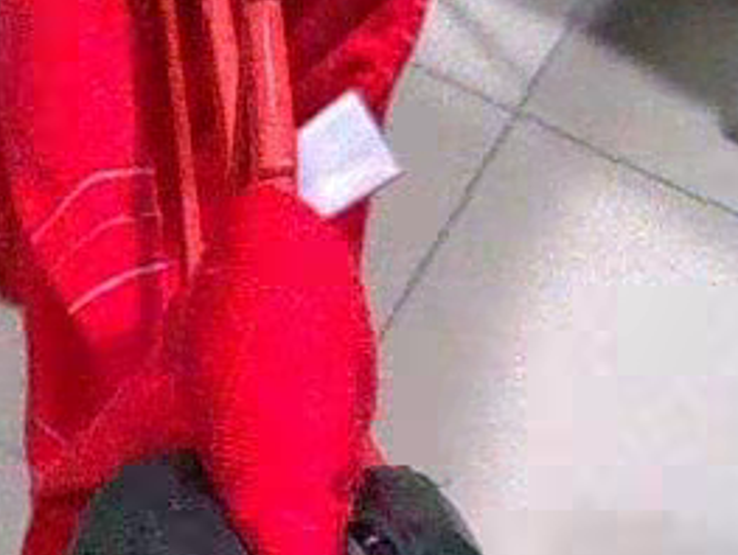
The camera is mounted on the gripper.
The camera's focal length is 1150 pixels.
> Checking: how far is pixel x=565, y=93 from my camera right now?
46.6 inches
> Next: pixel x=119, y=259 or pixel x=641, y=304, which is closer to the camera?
pixel x=119, y=259
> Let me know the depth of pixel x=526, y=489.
37.9 inches
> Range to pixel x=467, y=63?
46.6 inches
